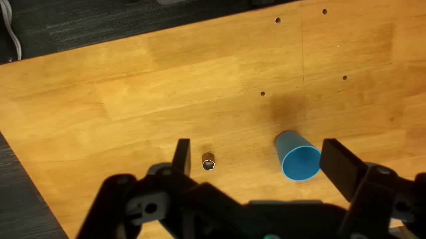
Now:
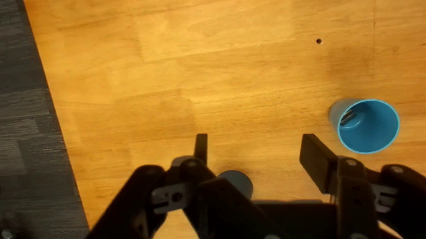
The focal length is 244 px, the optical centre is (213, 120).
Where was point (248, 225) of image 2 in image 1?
on the gripper
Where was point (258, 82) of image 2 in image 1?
[217, 128]
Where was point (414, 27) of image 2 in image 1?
[331, 79]
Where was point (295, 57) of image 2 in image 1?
[245, 107]
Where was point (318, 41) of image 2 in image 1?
[262, 94]
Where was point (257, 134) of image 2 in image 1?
[220, 167]
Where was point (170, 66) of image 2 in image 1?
[137, 122]
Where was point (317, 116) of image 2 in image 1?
[266, 148]
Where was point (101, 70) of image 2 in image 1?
[67, 132]
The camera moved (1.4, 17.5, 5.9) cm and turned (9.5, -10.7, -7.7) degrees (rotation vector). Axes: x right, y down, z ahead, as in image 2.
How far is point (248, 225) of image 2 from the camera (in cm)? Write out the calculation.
Match in image 1: it moves with the camera, so can't triangulate
Depth by eye ≈ 7.3 cm
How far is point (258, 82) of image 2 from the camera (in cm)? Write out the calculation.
Match in image 1: (217, 128)
Lens distortion: small
With the camera's turn undone = (217, 128) rotated by (-9.5, 10.7, 7.7) degrees = (260, 173)
Parallax in y = 173 − 82 = 91 px
Pixels from centre = 173 − 120 = 53 px
Depth = (focal length × move down − pixels from centre × move ahead) ÷ parallax = (244 × 17.5 − 53 × 5.9) ÷ 91 = (4270 − 312.7) ÷ 91 = 3957.3 ÷ 91 = 43.5 cm
